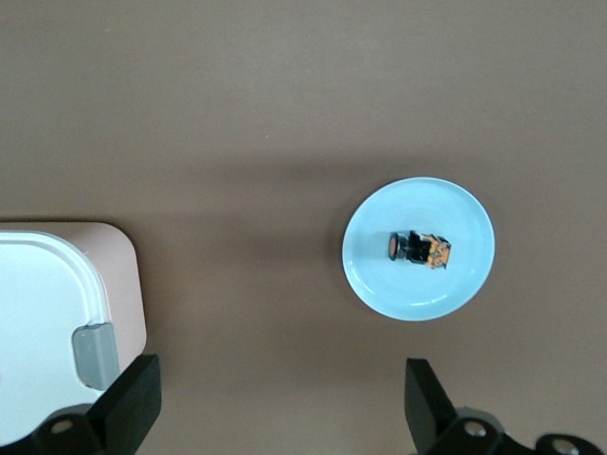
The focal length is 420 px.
### Distance of the spot at pixel x=394, y=126 from the lens?
~48.3 centimetres

### Could you tell me how far apart the spot at pixel x=542, y=92 and the switch at pixel x=420, y=248 really are?
~22.7 centimetres

### Estimate the distance that separates the spot at pixel x=394, y=126 and the spot at pixel x=395, y=207.
~9.6 centimetres

### For this image, determine the depth of the switch at pixel x=420, y=248.
~48.9 centimetres

### Say the depth of the spot at pixel x=28, y=23.
~46.9 centimetres

